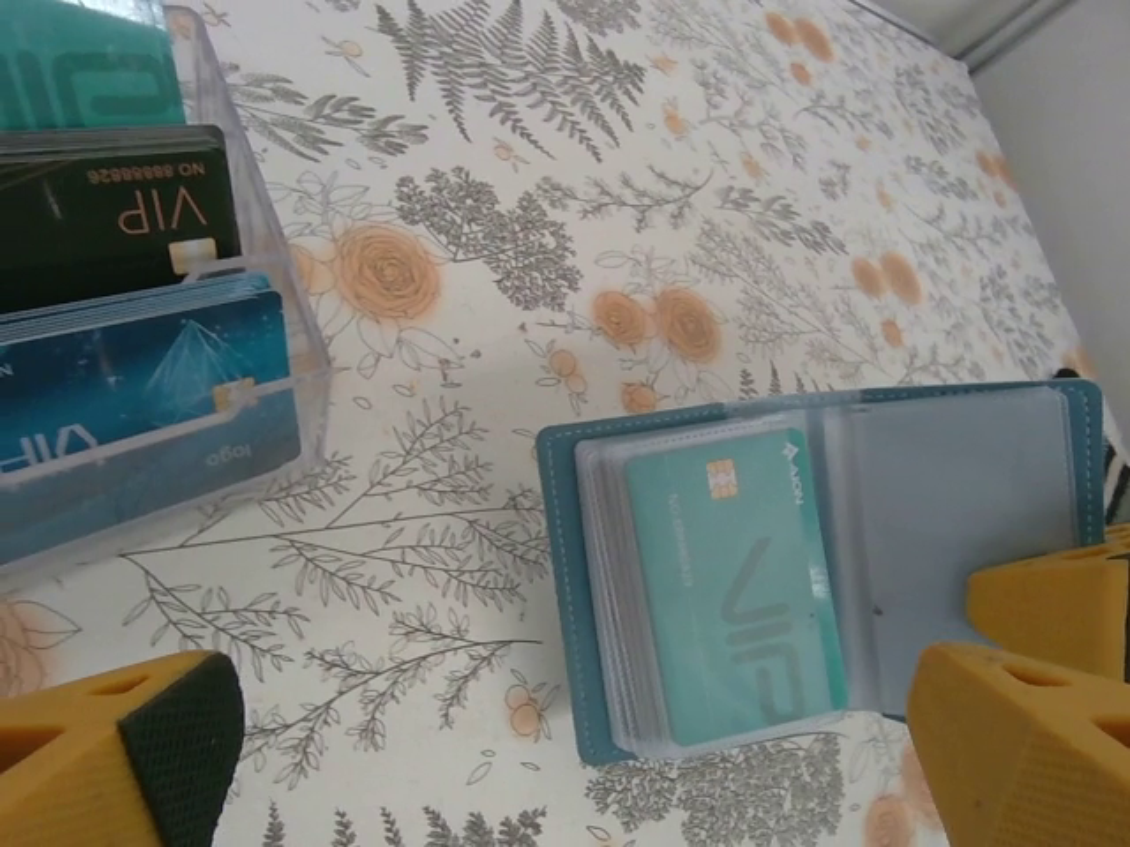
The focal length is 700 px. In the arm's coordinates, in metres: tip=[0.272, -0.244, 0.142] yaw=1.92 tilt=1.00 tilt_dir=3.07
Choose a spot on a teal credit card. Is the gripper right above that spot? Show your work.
Teal credit card: at (724, 510)
Spot straight below the gripper: (328, 716)
Offset right in the image ≈ 0.085 m
Offset up in the image ≈ 0.052 m
Image right, in the arm's axes = (cos(yaw), sin(yaw)) = (cos(1.92), sin(1.92)) = (-0.342, 0.940)
Image up, in the arm's axes = (-sin(yaw), cos(yaw)) = (-0.940, -0.342)
Move = offset right × image right + offset up × image up = 0.085 × (-0.342, 0.940) + 0.052 × (-0.940, -0.342) = (-0.078, 0.062) m
New position = tip + move = (0.272, -0.244) + (-0.078, 0.062) = (0.194, -0.182) m
Distance to move = √((-0.078)² + 0.062²) = 0.100 m
Lined up (within 0.02 m)? 0.100 ≥ 0.02, so no
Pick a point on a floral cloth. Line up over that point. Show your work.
Floral cloth: at (562, 210)
Spot straight below the gripper: (328, 716)
Offset right in the image ≈ 0.077 m
Offset up in the image ≈ 0.214 m
Image right, in the arm's axes = (cos(yaw), sin(yaw)) = (cos(1.92), sin(1.92)) = (-0.342, 0.940)
Image up, in the arm's axes = (-sin(yaw), cos(yaw)) = (-0.940, -0.342)
Move = offset right × image right + offset up × image up = 0.077 × (-0.342, 0.940) + 0.214 × (-0.940, -0.342) = (-0.227, -0.001) m
New position = tip + move = (0.272, -0.244) + (-0.227, -0.001) = (0.045, -0.245) m
Distance to move = √((-0.227)² + (-0.001)²) = 0.227 m
Lined up already (within 0.02 m)? 0.227 ≥ 0.02, so no
